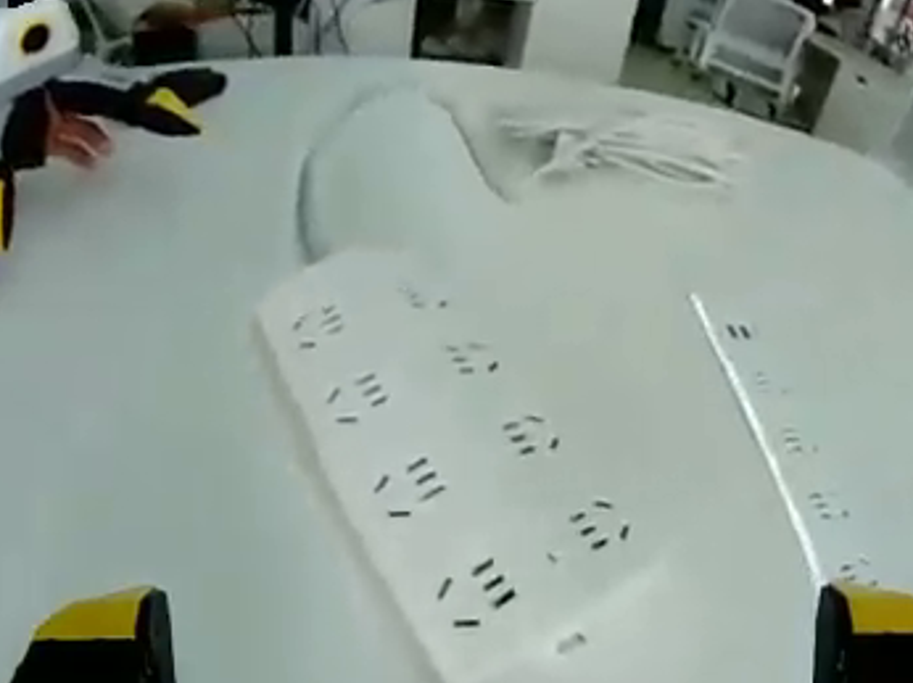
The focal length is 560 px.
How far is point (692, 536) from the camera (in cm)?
22.3
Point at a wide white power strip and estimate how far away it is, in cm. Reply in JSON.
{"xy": [484, 512], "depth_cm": 18.3}
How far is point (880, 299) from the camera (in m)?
0.40
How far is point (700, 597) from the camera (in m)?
0.20
